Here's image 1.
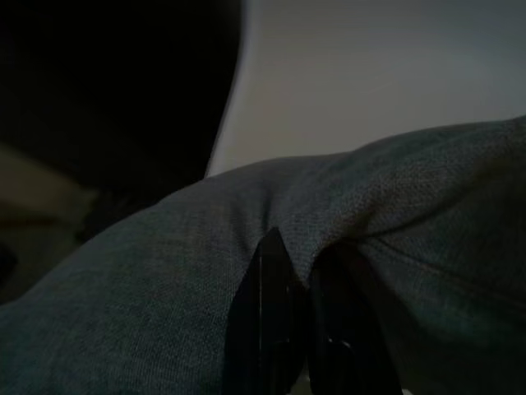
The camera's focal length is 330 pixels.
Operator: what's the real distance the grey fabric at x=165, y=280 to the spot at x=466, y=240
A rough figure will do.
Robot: 9 cm or so.
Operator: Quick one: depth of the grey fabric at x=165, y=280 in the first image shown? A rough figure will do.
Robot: About 11 cm.
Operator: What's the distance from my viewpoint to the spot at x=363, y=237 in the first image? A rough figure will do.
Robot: Roughly 10 cm.
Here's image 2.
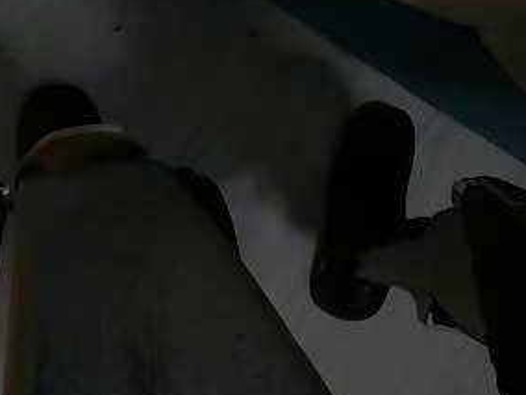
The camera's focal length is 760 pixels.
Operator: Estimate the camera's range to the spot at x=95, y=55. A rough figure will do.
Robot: It's about 57 cm away.
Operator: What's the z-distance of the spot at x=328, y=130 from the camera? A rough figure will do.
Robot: Maybe 62 cm.
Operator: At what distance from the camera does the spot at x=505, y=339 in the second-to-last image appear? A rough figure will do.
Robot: Approximately 8 cm.
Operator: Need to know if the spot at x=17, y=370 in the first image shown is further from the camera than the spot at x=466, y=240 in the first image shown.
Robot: yes
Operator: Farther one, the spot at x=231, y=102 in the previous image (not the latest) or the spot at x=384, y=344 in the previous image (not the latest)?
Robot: It's the spot at x=231, y=102 in the previous image (not the latest).
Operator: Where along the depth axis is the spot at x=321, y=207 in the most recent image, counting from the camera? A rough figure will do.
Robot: Close to 63 cm.
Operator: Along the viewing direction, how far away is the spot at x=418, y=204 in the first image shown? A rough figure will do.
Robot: Somewhere near 8 cm.
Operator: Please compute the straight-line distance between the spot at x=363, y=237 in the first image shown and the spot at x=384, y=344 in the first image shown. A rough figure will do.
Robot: Somewhere around 3 cm.
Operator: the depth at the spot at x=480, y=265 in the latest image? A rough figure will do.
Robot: 11 cm, roughly.
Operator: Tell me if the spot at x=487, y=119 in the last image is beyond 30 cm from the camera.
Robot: yes
